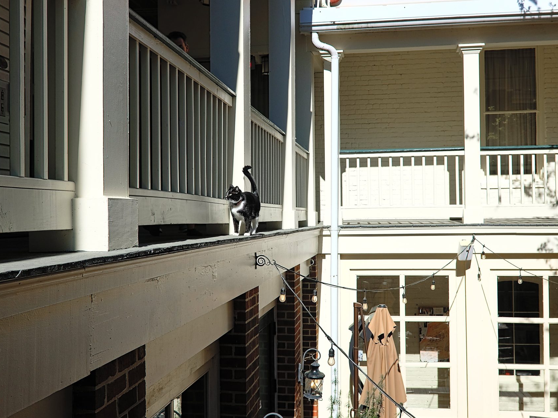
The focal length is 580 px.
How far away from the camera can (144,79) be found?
2534 millimetres

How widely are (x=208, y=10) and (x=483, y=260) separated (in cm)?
521

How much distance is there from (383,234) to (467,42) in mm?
2844

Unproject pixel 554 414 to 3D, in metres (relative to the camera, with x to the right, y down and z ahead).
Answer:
(3.89, 2.92, 8.21)

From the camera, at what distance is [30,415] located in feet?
5.58

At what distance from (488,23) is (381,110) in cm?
308

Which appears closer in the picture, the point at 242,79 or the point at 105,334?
the point at 105,334

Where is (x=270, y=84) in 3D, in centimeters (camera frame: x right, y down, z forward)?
(-9, -134, 625)

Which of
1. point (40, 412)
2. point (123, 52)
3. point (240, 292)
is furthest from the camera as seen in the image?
point (240, 292)

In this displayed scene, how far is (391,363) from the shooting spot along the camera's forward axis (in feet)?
22.5

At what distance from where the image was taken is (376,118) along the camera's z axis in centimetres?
1052

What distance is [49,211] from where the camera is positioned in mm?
1746

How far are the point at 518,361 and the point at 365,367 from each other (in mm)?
2938

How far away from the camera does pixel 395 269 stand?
8209mm

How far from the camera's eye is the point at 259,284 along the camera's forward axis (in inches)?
167

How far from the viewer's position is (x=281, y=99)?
617 cm

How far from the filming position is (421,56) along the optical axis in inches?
412

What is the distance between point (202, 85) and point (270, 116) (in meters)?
2.83

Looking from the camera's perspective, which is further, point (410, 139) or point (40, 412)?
point (410, 139)

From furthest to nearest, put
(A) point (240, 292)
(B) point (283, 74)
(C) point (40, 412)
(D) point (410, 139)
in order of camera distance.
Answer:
(D) point (410, 139)
(B) point (283, 74)
(A) point (240, 292)
(C) point (40, 412)

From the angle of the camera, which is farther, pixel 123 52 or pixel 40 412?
pixel 123 52

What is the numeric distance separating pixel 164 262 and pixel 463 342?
21.8 feet

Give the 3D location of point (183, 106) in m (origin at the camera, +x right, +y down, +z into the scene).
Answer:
(-0.50, -0.54, 3.03)
